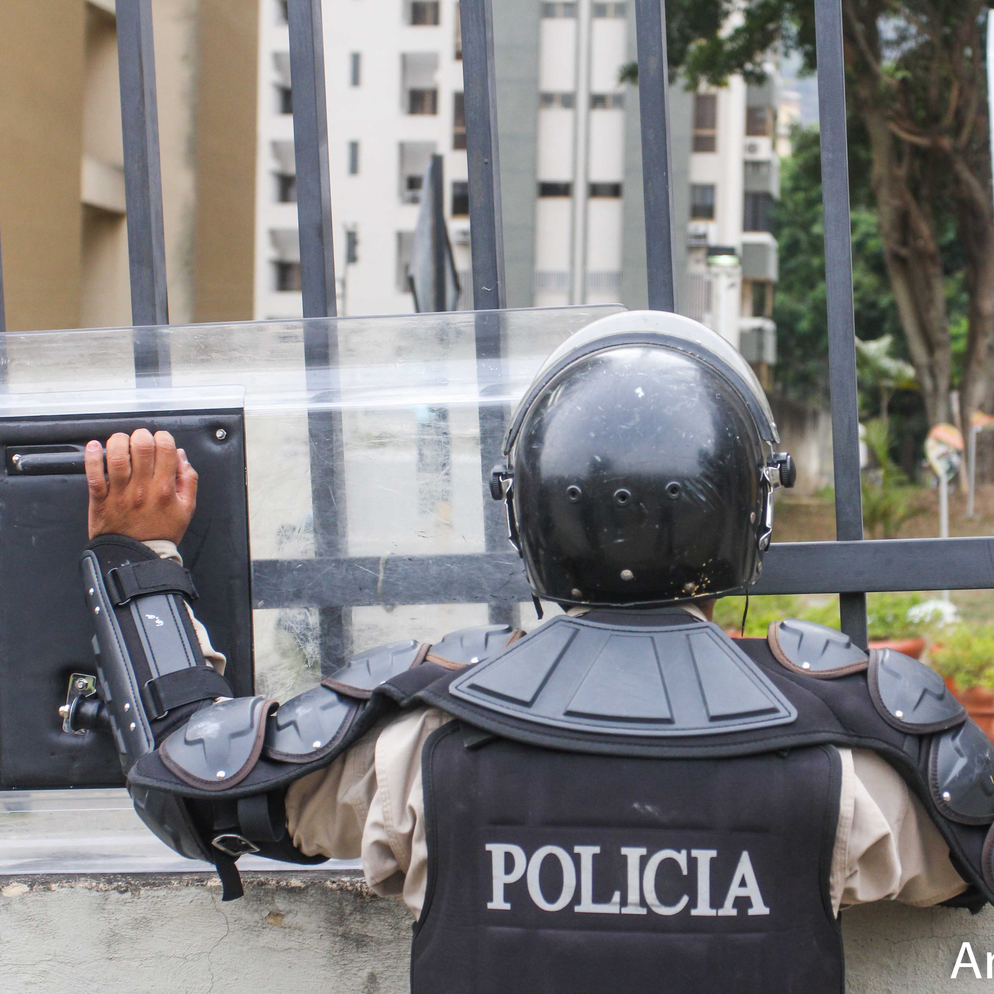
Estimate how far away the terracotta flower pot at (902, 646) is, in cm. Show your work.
Edge pixels: (869, 647), (925, 642)
Physical span: about 38.6 cm
Span in the image = sqrt((925 - 869)^2 + (647 - 642)^2) = 56 px
Focal length: about 1180 px
Depth = focal length * physical span / span in the image = 1180 * 38.6 / 56 = 813.4 cm
